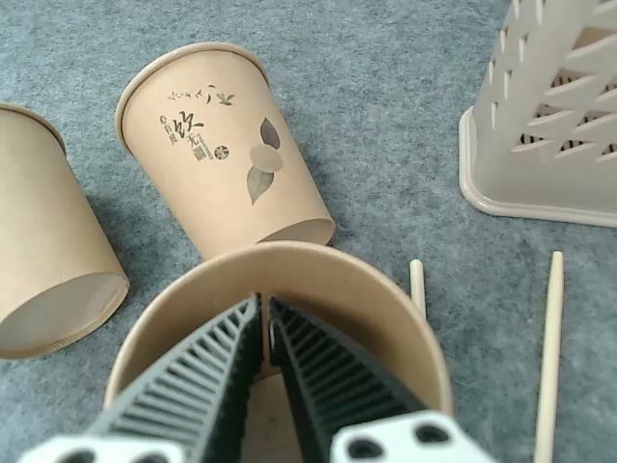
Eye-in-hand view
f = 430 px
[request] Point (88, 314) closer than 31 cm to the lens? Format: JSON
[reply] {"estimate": true}
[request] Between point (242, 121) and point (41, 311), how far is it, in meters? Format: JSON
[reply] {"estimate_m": 0.103}
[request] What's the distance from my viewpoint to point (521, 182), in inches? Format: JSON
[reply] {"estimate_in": 7.7}
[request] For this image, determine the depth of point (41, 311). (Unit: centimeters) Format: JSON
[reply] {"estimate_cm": 16.2}
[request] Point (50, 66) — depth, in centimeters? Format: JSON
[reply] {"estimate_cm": 28.6}
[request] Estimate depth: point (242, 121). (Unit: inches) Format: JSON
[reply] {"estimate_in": 6.7}
